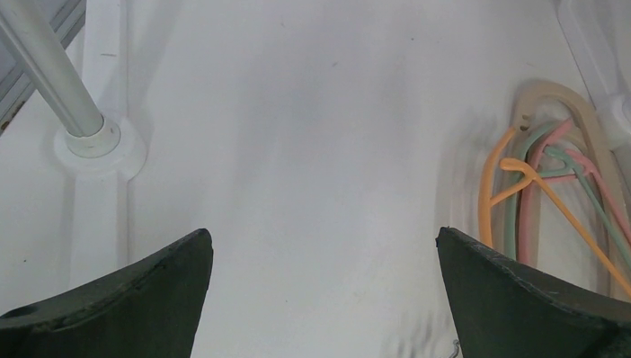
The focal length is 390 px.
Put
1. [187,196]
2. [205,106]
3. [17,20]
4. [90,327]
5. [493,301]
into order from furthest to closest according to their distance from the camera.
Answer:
[205,106], [187,196], [17,20], [493,301], [90,327]

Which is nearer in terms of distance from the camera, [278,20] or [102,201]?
[102,201]

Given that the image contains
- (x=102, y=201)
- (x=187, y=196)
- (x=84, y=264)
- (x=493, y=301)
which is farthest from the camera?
(x=187, y=196)

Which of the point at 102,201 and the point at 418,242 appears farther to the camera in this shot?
the point at 418,242

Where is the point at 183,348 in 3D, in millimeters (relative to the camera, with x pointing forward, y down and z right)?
(120, 53, -41)

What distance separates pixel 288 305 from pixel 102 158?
0.176m

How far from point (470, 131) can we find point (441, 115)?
0.104 ft

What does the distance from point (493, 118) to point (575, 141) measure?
0.084 m

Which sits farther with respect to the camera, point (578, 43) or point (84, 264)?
point (578, 43)

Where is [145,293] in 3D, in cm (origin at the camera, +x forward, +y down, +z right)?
(9.5, 2.8, -4.2)

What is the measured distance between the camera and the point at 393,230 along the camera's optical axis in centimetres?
31.6

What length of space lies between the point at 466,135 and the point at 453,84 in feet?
0.206

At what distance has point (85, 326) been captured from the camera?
0.238 feet

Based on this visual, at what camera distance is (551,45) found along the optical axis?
0.441 m

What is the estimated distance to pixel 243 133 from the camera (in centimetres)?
34.4

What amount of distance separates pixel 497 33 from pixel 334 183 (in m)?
0.280

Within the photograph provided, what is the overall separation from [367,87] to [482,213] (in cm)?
16.3

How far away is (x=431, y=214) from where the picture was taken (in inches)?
12.81

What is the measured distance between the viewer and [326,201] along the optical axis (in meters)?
0.322

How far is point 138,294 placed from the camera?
0.305ft

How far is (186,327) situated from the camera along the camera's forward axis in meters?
0.122

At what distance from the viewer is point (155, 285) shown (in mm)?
101

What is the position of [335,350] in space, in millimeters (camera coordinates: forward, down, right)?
(269, 122, 14)
